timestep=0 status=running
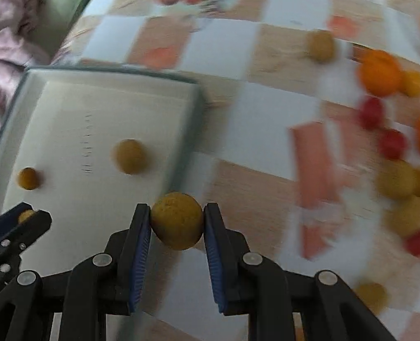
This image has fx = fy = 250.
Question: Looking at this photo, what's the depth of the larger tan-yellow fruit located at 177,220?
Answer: 11.1cm.

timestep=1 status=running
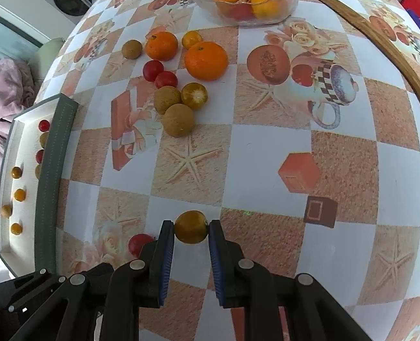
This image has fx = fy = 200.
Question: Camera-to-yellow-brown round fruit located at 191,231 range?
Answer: 11.5cm.

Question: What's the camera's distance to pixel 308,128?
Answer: 13.9cm.

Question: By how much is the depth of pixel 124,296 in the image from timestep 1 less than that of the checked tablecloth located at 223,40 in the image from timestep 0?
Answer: 15.0cm.

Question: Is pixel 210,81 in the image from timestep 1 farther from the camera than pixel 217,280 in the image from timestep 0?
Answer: Yes.

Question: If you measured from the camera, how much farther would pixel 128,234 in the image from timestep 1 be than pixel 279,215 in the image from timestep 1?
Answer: 2.9cm.

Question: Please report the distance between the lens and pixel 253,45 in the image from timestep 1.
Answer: 16.9cm.

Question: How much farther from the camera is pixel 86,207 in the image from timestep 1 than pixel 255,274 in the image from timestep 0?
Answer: 11.0cm.

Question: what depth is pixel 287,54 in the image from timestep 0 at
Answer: 18.6cm.

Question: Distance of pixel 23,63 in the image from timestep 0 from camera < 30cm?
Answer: No.

